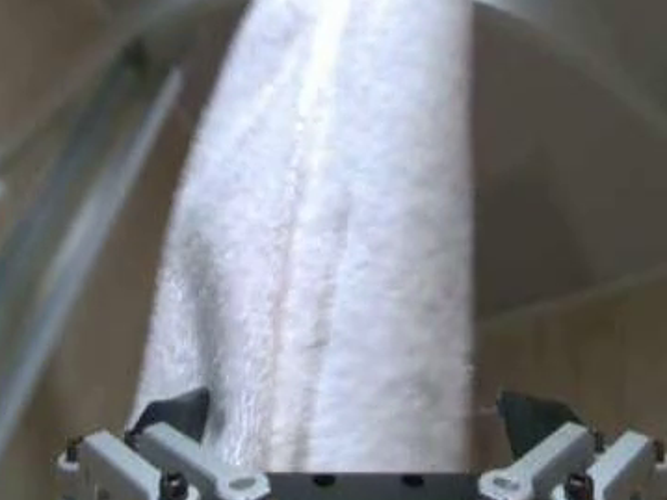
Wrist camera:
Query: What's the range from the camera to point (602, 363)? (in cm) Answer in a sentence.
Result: From where the picture was taken, point (602, 363) is about 106.7 centimeters away.
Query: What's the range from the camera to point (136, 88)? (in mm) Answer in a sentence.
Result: Seen from the camera, point (136, 88) lies at a depth of 617 millimeters.
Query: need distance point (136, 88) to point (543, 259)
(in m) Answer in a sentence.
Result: Point (543, 259) lies at a distance from point (136, 88) of about 0.777 meters.
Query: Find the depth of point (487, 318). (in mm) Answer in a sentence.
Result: The depth of point (487, 318) is 1242 millimeters.
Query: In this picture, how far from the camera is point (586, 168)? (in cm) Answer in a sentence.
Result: The distance between the lens and point (586, 168) is 98.5 centimeters.
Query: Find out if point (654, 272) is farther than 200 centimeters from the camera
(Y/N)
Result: N
